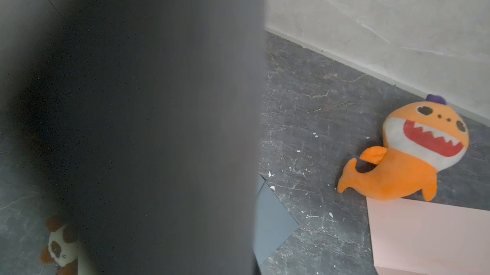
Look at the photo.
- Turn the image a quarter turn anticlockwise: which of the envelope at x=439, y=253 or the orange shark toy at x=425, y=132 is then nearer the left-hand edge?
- the orange shark toy
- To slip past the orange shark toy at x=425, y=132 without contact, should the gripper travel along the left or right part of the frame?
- left
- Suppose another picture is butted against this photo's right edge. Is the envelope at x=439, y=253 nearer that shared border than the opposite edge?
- yes
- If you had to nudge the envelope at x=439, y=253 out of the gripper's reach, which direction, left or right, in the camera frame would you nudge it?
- right
